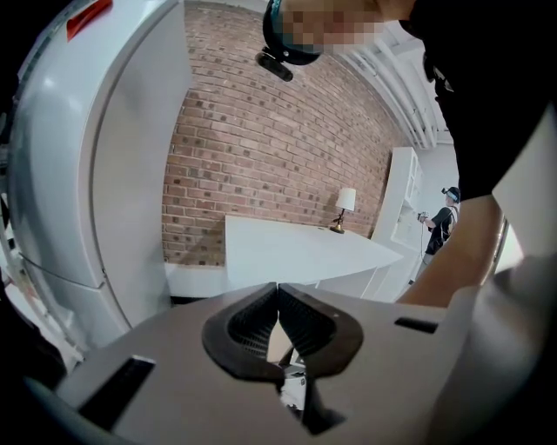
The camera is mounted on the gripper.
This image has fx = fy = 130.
Prompt: I'm trying to tell which is farther from the camera, the spot at 278,123 or the lamp seen at 345,201.
Response: lamp seen at 345,201

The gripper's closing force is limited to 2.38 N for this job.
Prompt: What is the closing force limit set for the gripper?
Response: The gripper's closing force is limited to 2.38 N.

Prompt: What's nearer the camera in this picture, the spot at 218,106 or the spot at 337,203?
Response: spot at 218,106

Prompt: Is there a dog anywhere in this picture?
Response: No, there is no dog in view.

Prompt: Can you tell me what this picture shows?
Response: It is a wide-angle view past a dark two-fingered gripper into a room with a brick wall, white furniture, a lamp and people.

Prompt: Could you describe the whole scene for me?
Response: A dark gripper sits at the bottom of a wide-angle view of a room with a reddish-brown brick wall. A tall, pale, rounded appliance that looks like a fridge stands on the left, and a lamp with a white shade rests on a white surface. A person in dark clothing is close to the camera on the right, with another person farther back wearing something on their head.

Prompt: the depth at the brick wall seen at 260,130 (inches)?
Response: 28.1

